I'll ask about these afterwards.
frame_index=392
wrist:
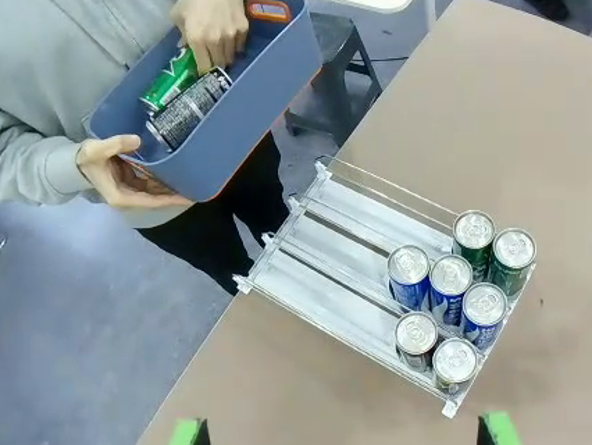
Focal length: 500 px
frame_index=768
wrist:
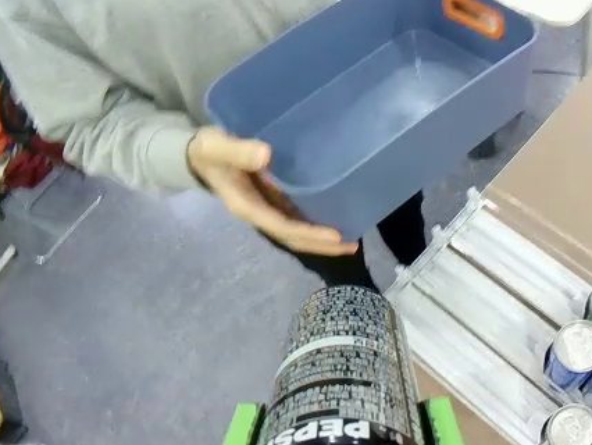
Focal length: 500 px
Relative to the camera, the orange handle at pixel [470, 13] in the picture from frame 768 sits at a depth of 48.4 centimetres.
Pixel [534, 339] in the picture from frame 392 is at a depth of 62.4 centimetres.
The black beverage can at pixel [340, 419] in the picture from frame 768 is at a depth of 10.7 centimetres.
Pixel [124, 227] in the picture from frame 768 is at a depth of 222.0 centimetres.
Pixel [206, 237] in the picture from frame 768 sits 200.9 centimetres from the camera.
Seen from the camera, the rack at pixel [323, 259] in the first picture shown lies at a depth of 75.9 centimetres.
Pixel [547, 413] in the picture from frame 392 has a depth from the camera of 57.4 centimetres.
